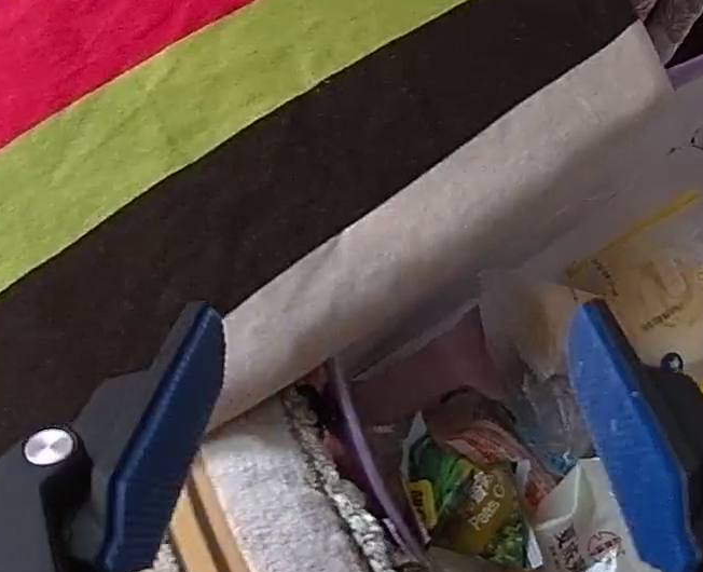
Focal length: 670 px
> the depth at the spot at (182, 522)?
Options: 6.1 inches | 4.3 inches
6.1 inches
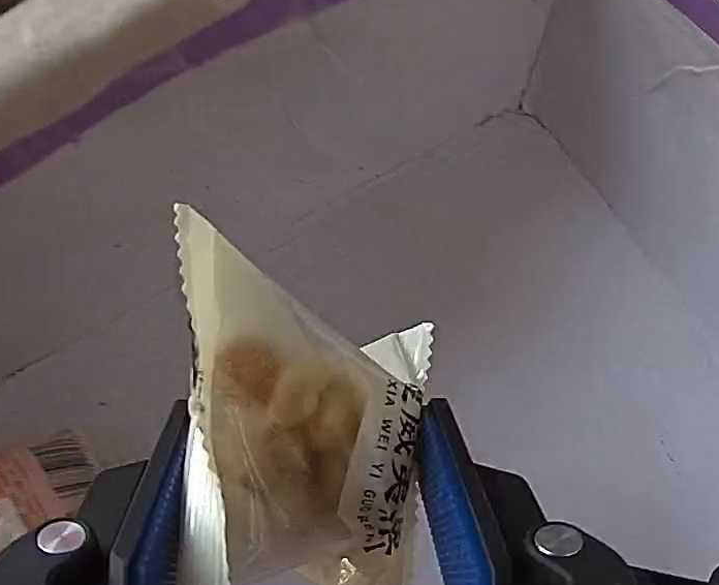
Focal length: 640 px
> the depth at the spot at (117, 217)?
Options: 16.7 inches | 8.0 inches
8.0 inches
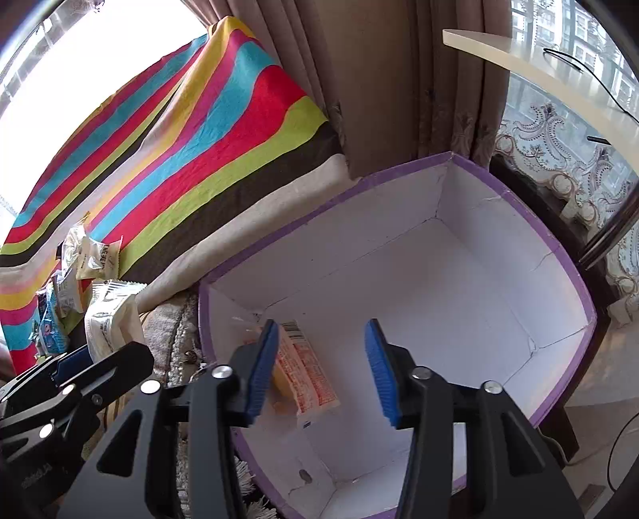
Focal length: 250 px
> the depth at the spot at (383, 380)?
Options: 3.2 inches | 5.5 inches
3.2 inches
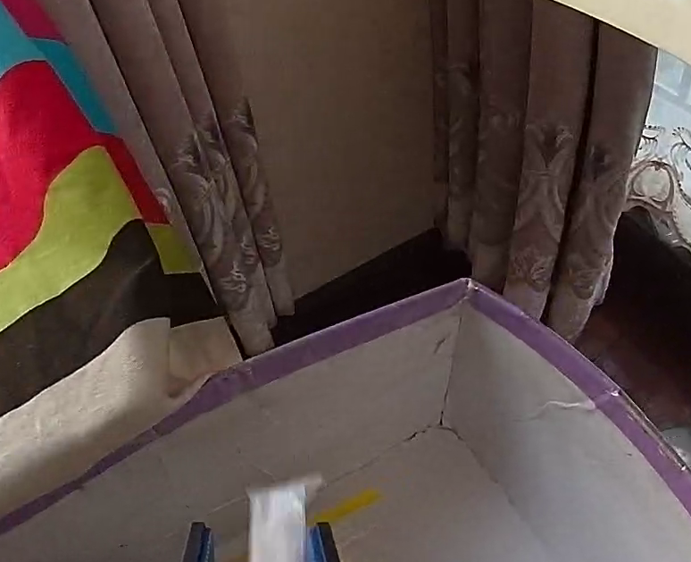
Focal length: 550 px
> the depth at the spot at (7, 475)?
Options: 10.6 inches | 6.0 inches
6.0 inches
